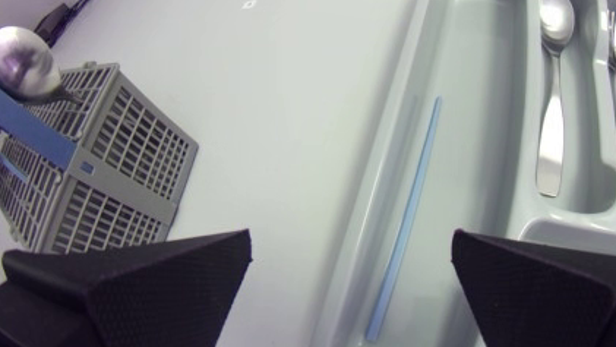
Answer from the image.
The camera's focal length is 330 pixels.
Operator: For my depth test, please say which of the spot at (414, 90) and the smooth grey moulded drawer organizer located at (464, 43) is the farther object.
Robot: The smooth grey moulded drawer organizer located at (464, 43)
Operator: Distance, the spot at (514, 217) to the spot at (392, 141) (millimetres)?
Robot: 81mm
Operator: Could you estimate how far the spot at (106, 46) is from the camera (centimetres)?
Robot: 51.5cm
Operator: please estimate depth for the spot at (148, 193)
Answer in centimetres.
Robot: 24.2cm
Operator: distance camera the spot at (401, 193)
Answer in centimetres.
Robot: 21.2cm
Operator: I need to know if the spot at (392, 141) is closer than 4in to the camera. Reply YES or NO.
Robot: NO
